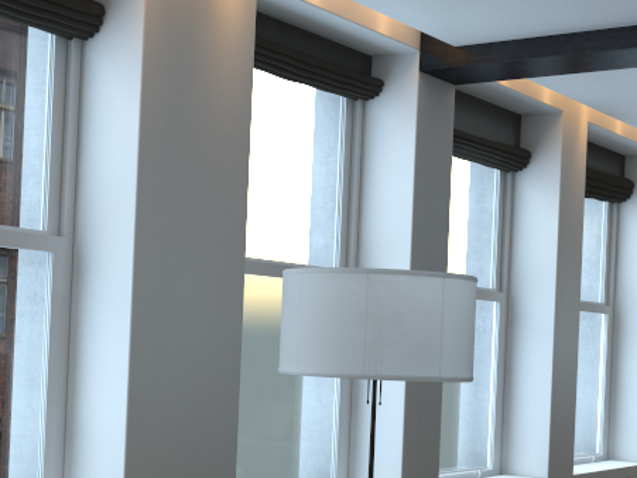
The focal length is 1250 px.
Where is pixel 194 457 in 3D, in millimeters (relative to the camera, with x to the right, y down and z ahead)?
(-505, 887, 5030)

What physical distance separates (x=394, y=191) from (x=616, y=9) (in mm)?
1497

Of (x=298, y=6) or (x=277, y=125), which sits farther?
(x=277, y=125)

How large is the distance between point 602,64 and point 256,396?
7.71 feet

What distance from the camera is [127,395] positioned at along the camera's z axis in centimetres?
472

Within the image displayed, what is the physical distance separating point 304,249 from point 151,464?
1.83 metres

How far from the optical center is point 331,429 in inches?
255

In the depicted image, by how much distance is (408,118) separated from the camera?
6579 mm

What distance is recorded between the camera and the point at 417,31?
6.56m

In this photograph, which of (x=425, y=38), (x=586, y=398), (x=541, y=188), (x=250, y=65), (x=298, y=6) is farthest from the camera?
(x=586, y=398)

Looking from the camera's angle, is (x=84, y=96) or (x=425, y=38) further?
(x=425, y=38)

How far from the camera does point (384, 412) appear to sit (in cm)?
649

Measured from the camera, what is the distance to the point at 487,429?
7.95 m

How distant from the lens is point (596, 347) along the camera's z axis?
30.9ft

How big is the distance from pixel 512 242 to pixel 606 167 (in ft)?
5.33

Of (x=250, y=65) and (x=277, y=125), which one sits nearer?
(x=250, y=65)

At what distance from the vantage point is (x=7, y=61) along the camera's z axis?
15.6ft

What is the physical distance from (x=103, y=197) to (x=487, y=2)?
195 cm

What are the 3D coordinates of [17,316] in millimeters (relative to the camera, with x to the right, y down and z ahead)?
(-1142, 291, 4702)

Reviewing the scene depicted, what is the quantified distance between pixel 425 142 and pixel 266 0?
4.37ft

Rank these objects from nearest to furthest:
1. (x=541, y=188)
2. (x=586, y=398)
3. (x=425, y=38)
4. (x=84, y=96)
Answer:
(x=84, y=96)
(x=425, y=38)
(x=541, y=188)
(x=586, y=398)

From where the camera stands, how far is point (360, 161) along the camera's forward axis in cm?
672

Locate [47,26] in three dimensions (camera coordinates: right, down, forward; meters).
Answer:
(-1.04, -0.81, 4.81)
